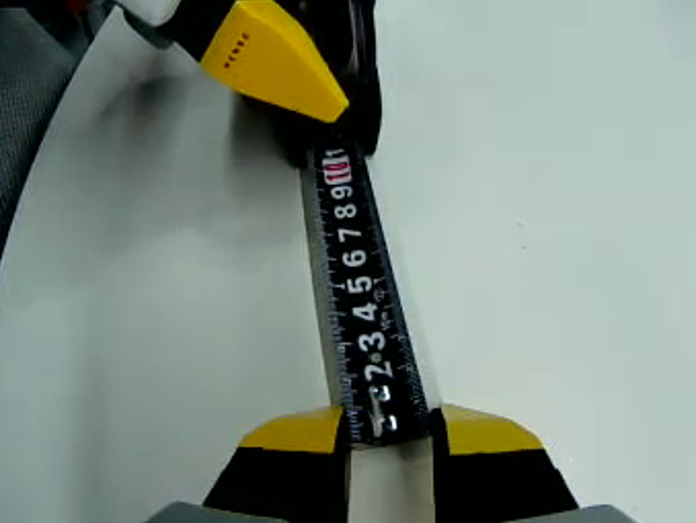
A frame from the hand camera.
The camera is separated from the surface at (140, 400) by 13.9 cm.
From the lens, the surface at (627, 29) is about 22.5 cm away.
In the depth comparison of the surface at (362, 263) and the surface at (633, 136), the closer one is the surface at (362, 263).
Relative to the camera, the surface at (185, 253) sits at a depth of 16.7 cm.
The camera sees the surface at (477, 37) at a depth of 22.3 cm.
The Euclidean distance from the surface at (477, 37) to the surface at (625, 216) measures 13.8 cm.
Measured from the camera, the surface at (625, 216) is 15.7 cm away.
